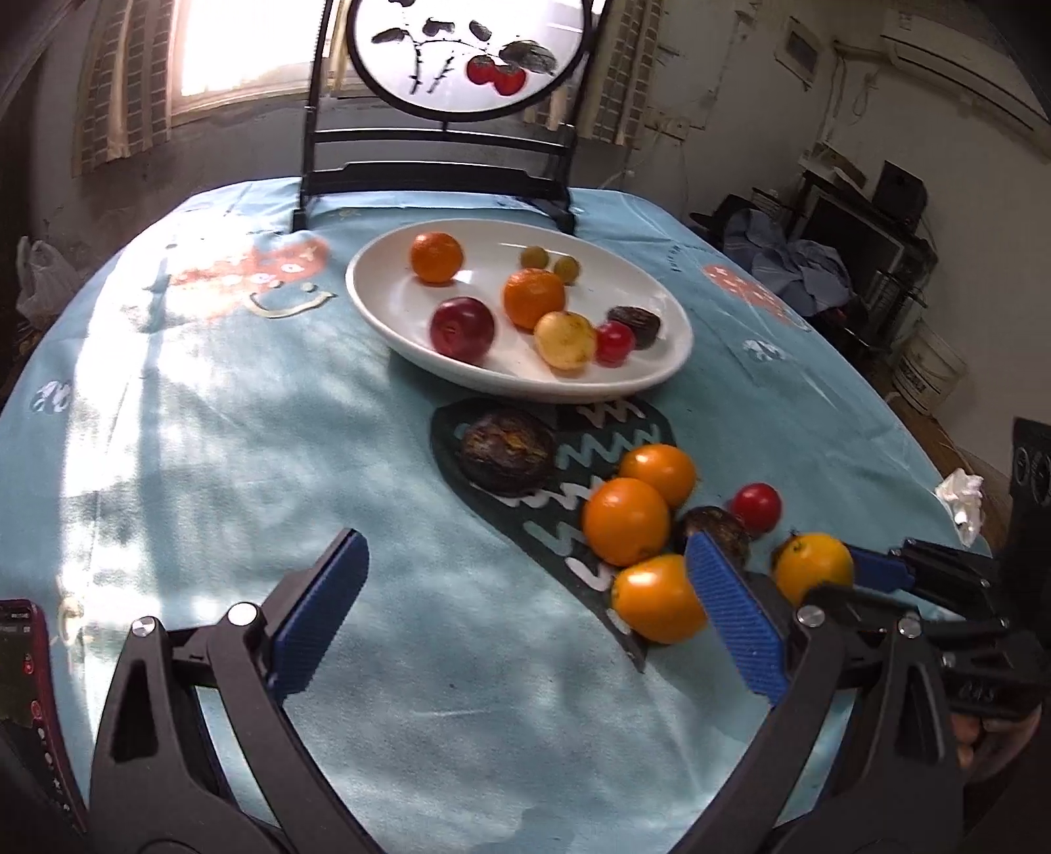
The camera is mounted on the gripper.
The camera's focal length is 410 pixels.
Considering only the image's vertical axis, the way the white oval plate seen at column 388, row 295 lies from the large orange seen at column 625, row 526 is up.
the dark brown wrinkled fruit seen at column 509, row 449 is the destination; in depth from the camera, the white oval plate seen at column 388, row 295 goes closer
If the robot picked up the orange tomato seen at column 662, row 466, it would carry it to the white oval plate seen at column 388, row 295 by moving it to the left in the frame.
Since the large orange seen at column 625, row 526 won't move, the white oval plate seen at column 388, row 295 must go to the right in the image to meet it.
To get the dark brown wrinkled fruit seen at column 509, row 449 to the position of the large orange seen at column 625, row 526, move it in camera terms 5 cm to the right, 3 cm down and 3 cm back.
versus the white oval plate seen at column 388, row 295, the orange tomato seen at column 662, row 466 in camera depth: closer
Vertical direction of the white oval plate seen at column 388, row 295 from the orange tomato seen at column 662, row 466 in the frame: up
